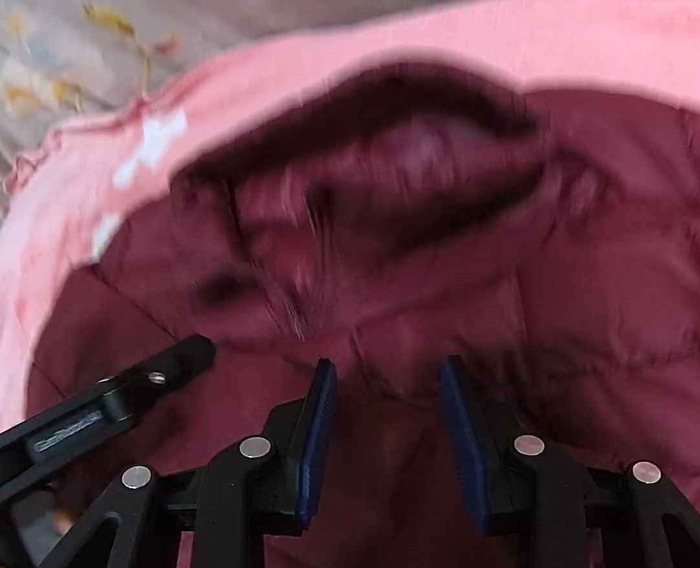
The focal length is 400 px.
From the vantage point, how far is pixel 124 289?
0.801ft

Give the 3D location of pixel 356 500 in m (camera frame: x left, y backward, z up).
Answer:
(-0.001, -0.114, -0.069)

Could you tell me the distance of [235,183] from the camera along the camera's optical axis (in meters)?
0.216

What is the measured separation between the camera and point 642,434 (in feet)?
0.267

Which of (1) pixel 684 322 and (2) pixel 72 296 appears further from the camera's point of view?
(2) pixel 72 296

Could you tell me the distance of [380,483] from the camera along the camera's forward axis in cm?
11.4

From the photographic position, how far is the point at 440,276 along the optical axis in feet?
0.458

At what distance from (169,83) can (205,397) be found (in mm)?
368

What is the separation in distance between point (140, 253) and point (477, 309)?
230 millimetres

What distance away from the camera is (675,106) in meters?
0.113

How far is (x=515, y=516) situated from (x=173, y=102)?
446 millimetres

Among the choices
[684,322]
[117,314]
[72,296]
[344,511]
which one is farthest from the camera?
[72,296]

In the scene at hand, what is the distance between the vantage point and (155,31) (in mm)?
303

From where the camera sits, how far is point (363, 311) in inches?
5.77

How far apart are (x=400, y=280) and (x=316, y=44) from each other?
0.796ft

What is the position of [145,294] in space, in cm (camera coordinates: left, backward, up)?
(12.9, -22.8, -0.7)

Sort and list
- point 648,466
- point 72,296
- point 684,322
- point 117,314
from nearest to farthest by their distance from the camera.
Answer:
1. point 648,466
2. point 684,322
3. point 117,314
4. point 72,296

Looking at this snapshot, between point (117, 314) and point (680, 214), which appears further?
point (117, 314)

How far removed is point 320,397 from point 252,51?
340mm

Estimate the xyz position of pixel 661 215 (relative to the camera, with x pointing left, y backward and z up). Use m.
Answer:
(-0.107, -0.106, 0.023)

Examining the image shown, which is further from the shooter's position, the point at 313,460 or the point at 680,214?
the point at 680,214

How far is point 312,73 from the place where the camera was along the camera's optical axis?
0.267 meters

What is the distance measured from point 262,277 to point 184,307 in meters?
0.060
